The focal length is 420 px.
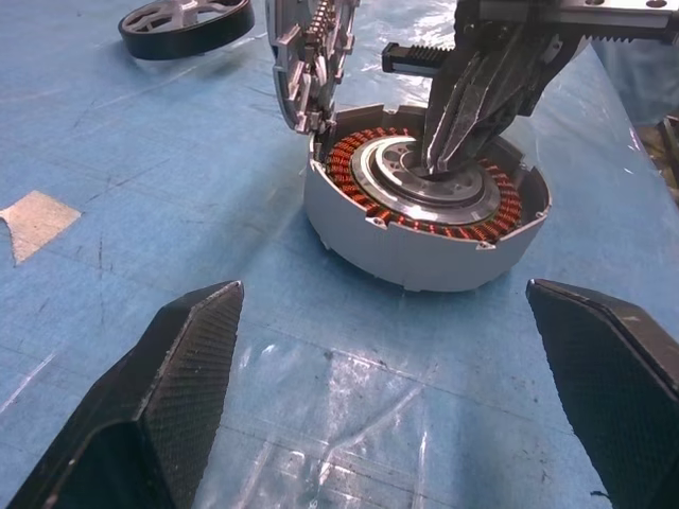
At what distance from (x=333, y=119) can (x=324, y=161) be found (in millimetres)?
17

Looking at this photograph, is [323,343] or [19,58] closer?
[323,343]

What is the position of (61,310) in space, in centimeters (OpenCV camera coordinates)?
(-8.6, 1.6, 12.7)

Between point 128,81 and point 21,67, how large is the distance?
5.7 centimetres

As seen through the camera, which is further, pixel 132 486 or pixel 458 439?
pixel 458 439

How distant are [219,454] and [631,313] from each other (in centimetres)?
9.7

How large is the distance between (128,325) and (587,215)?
0.699ft

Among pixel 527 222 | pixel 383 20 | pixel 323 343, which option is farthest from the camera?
pixel 383 20

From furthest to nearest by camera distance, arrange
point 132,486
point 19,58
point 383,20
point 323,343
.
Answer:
point 383,20 > point 19,58 > point 323,343 > point 132,486

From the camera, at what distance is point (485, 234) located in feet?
0.46

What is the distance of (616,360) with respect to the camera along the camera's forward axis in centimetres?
6.9

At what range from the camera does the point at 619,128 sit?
1.015 feet

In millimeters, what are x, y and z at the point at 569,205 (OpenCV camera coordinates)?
(119, -27, 218)

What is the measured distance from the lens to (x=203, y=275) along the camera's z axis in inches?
5.70

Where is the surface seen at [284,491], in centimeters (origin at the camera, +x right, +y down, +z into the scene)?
(-1.4, 5.8, 10.2)

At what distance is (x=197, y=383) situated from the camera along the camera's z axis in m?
0.08

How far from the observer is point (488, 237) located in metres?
0.14

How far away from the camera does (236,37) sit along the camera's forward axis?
0.25 meters

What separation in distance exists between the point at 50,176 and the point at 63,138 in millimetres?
30

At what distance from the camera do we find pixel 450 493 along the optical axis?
0.11 meters

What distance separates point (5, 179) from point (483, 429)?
197 mm

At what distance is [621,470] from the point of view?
0.07 m

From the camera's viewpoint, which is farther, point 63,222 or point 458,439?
point 63,222
